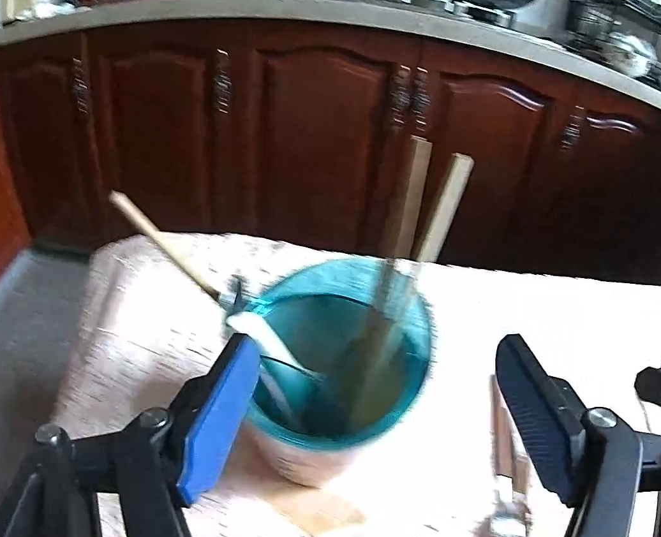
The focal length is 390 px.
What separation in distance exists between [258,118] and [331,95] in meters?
0.176

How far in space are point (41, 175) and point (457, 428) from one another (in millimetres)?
1252

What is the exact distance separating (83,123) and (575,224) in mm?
1410

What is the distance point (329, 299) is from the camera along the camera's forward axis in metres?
0.266

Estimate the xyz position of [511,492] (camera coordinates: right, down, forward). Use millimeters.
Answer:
(142, 190, 260)

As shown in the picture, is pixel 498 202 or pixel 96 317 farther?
pixel 498 202

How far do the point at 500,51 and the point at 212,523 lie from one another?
0.909 m

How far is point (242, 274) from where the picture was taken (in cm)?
37.3

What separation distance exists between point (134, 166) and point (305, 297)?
0.884m

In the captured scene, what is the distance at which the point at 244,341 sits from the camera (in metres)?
0.115

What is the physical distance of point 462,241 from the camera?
103.9 cm

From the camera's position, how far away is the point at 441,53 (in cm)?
72.2

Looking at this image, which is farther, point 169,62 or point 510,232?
point 510,232

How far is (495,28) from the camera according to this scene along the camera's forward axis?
69.9 centimetres

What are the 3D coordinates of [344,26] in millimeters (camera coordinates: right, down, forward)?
(17, -498, 698)

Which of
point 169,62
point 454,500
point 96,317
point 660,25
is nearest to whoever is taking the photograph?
point 454,500

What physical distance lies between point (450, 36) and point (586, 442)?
825mm

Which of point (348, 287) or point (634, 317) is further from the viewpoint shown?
point (634, 317)

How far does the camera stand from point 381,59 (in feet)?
2.429

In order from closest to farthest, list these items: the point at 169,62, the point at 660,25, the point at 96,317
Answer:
the point at 96,317, the point at 169,62, the point at 660,25

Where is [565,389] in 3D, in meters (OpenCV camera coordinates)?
(0.056, 0.031, 0.079)

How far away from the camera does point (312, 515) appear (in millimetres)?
248

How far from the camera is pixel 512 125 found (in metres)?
0.812
